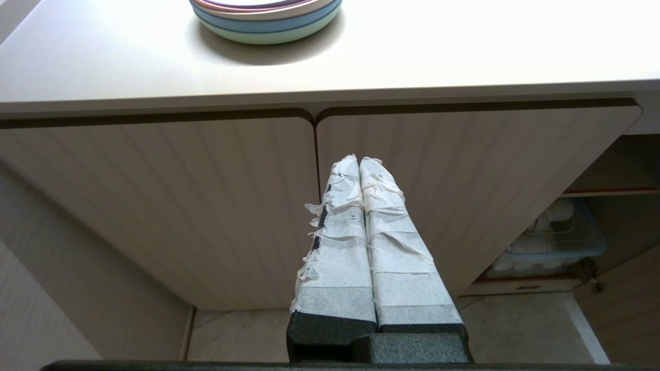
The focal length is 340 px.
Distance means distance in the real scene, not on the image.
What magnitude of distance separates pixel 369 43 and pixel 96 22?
0.375m

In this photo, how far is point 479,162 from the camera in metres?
0.487

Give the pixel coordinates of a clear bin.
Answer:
[577,247]

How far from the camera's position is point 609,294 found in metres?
0.949

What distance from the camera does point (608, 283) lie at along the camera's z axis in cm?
94.9

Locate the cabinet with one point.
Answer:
[205,205]

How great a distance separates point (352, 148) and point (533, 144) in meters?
0.247

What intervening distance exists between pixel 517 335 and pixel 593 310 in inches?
8.99

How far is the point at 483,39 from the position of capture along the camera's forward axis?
1.401ft

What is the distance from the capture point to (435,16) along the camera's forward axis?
459 mm

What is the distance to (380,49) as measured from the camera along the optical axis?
41.5 cm

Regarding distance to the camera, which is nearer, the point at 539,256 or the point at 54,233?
the point at 54,233

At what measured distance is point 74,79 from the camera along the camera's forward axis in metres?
0.397

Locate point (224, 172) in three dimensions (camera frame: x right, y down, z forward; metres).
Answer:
(-0.152, -0.022, 0.487)

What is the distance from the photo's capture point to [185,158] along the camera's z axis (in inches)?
18.01

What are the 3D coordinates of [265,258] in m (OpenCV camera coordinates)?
(-0.144, 0.158, 0.754)

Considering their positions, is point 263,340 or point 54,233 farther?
point 263,340

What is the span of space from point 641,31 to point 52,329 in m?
1.019

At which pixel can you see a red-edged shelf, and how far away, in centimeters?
(608,192), 80.2 centimeters

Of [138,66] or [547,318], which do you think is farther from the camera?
[547,318]
